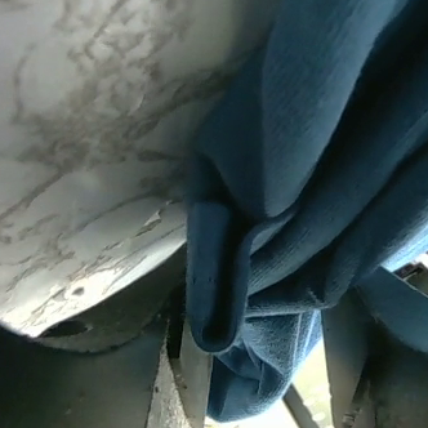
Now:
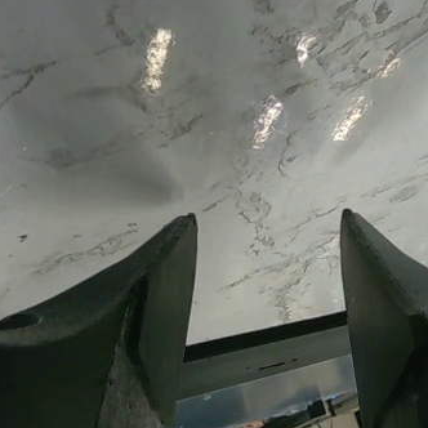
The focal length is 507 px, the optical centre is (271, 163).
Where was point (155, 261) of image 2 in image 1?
on the gripper
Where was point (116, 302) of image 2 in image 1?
on the gripper
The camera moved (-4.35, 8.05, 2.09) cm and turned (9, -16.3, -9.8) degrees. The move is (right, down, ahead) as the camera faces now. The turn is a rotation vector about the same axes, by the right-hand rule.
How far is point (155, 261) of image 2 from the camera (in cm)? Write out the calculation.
Match in image 1: it moves with the camera, so can't triangulate
Depth ~ 10.4 cm
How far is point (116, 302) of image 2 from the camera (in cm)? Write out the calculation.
Match in image 1: it moves with the camera, so can't triangulate
Depth ~ 8.2 cm
